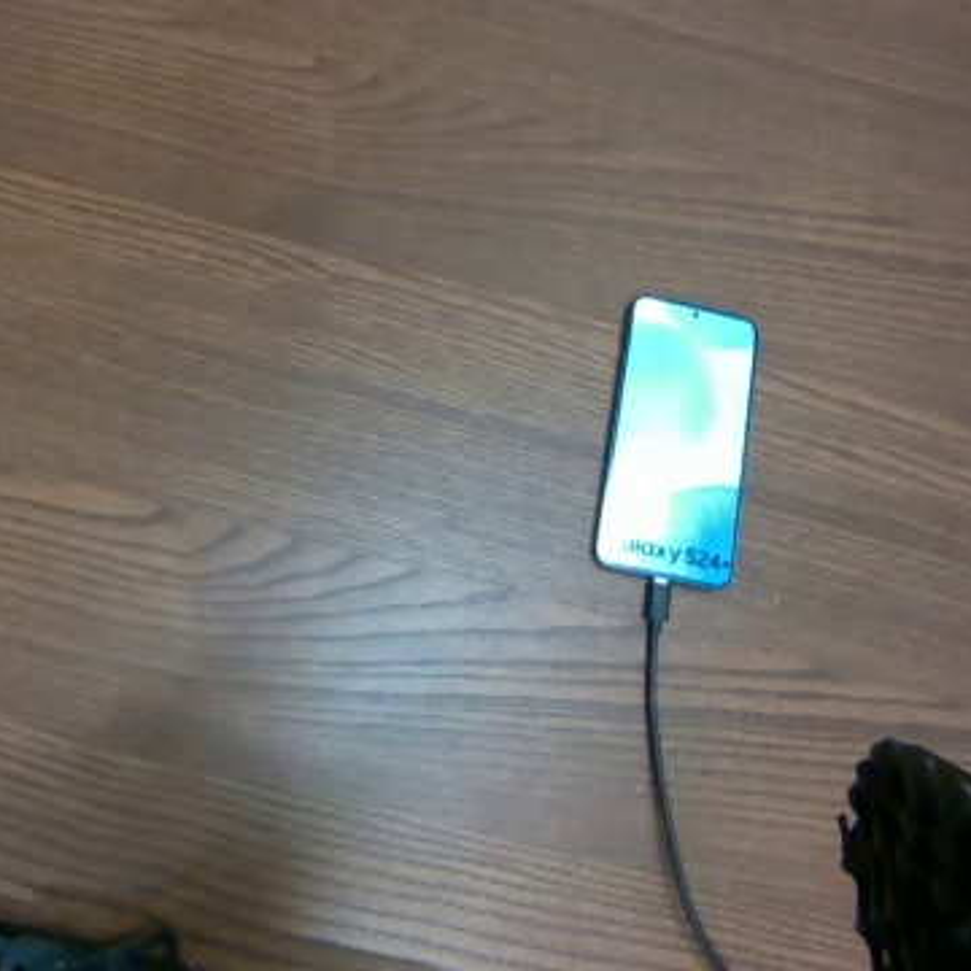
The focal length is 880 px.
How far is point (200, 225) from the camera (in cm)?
48.4
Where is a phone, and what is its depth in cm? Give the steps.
Pixel: (686, 373)
Edge pixels: (662, 578), (698, 308)
Apparent span = sqrt((698 - 662)^2 + (578 - 308)^2) = 272 px
Physical span ≈ 15.6 cm
Distance from the camera = focal length * physical span / apparent span = 880 * 15.6 / 272 = 50.5 cm
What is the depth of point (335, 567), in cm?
45.0
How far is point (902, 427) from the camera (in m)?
0.503
